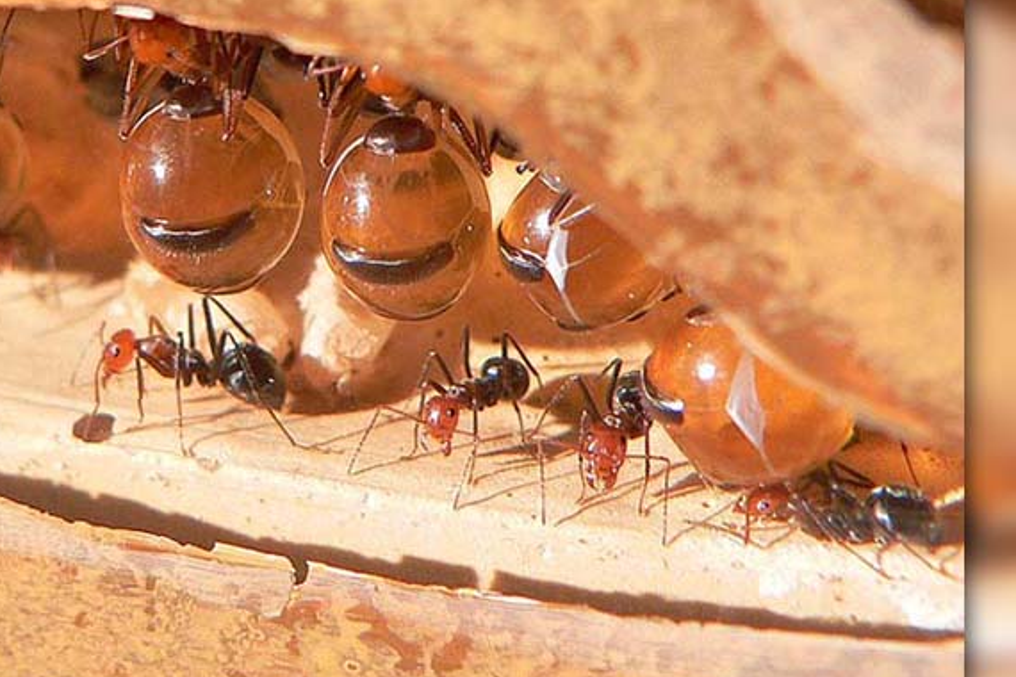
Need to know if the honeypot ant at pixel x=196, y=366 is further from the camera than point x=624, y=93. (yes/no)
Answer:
yes
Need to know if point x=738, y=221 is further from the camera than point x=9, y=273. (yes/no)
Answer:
no
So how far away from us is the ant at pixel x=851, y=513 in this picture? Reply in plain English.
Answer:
It's roughly 10.7 centimeters from the lens.
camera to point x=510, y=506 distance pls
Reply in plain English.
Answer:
I'd say 11.1 centimeters.
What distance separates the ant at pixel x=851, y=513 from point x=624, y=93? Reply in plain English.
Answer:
Looks like 2.6 centimeters.
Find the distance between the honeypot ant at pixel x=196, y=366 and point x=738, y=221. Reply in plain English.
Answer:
Roughly 3.7 centimeters in a straight line.
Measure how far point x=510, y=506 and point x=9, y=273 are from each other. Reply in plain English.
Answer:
Roughly 3.2 centimeters.
